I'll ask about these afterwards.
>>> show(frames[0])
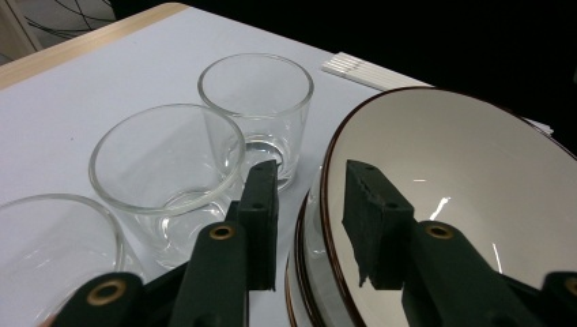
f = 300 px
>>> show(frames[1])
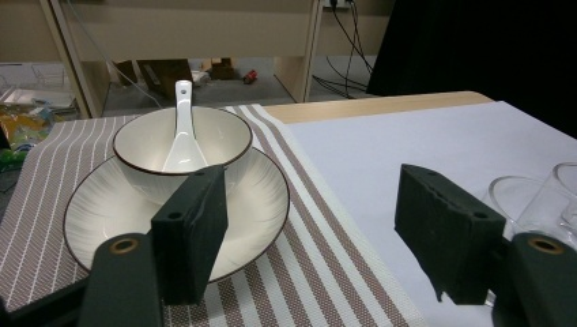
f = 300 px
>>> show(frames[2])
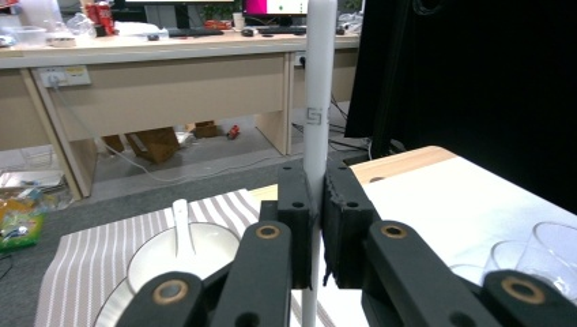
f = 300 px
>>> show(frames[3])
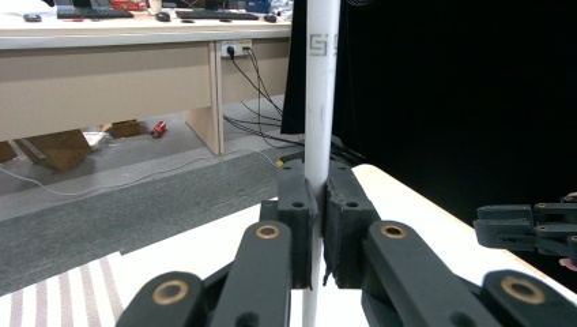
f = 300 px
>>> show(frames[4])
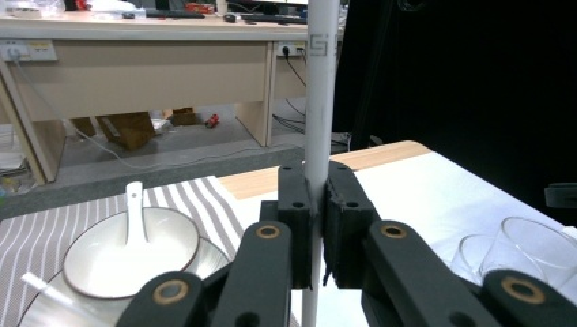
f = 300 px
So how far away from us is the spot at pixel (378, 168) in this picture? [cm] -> The depth at the spot at pixel (378, 168) is 57.0 centimeters.
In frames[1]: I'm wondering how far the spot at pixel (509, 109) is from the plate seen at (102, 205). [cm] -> A string stretched from the plate seen at (102, 205) to the spot at pixel (509, 109) would measure 65.8 centimeters.
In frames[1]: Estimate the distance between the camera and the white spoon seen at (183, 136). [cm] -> The camera sees the white spoon seen at (183, 136) at a depth of 28.3 centimeters.
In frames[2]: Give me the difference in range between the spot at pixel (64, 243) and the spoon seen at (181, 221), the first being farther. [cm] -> The depth gap between the spoon seen at (181, 221) and the farther spot at pixel (64, 243) is 9.5 centimeters.
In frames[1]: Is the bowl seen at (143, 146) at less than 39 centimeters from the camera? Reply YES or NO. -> YES
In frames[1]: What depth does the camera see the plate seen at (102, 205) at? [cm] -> Looking through the camera, the plate seen at (102, 205) is about 25.7 centimeters away.
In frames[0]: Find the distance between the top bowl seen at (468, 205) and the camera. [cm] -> The depth of the top bowl seen at (468, 205) is 17.7 centimeters.
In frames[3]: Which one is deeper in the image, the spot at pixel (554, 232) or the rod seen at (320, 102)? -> Ranking the rod seen at (320, 102) and the spot at pixel (554, 232) by depth, the farther comes out as the spot at pixel (554, 232).
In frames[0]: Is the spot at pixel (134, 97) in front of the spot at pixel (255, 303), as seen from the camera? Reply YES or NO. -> NO
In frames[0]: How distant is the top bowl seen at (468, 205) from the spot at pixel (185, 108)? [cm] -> The distance of the spot at pixel (185, 108) from the top bowl seen at (468, 205) is about 17.8 centimeters.
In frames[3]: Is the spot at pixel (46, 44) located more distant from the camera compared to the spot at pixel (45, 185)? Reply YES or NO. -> NO
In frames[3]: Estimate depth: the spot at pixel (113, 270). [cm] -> From the lens, the spot at pixel (113, 270) is about 38.1 centimeters away.
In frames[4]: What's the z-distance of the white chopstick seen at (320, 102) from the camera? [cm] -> The z-distance from the camera to the white chopstick seen at (320, 102) is 8.2 centimeters.
